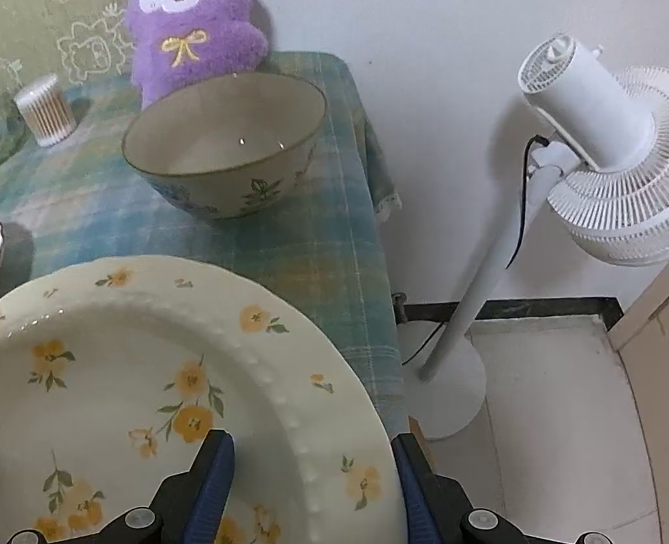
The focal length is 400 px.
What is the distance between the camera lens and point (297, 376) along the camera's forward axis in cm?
11.1

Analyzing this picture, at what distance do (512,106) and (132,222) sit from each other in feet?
1.777

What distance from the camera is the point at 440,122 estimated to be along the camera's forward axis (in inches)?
21.99

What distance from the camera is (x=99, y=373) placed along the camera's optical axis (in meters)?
0.130

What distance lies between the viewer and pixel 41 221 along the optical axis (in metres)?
0.276

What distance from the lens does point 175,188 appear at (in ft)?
0.641

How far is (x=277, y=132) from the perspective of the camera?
0.256 meters

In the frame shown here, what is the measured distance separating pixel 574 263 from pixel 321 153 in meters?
0.830

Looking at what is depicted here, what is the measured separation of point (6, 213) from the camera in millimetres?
290

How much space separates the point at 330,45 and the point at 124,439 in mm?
491

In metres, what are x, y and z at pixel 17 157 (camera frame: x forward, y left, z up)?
(0.359, 0.375, 0.160)

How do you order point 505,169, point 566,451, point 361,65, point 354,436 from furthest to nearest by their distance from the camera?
point 566,451 → point 505,169 → point 361,65 → point 354,436

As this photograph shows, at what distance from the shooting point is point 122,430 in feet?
0.396

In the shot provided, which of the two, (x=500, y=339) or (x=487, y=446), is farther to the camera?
(x=500, y=339)

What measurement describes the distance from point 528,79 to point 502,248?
25.5 cm

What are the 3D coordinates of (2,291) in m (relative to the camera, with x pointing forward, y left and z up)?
(0.230, 0.254, -0.002)

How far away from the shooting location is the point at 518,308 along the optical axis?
1.018 meters

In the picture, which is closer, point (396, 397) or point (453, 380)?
point (396, 397)

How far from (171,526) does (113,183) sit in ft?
1.008

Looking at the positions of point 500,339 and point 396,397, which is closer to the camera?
point 396,397

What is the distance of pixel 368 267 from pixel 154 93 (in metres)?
0.272

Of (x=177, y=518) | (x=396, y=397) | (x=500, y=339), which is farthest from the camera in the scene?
(x=500, y=339)

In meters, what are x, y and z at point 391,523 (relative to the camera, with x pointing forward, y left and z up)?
(0.083, -0.015, -0.060)
